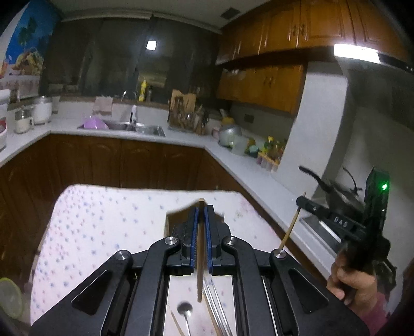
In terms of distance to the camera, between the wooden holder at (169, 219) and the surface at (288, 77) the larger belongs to the surface at (288, 77).
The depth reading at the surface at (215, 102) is 1.9 m.
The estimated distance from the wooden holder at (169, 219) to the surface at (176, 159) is 1.1 m.
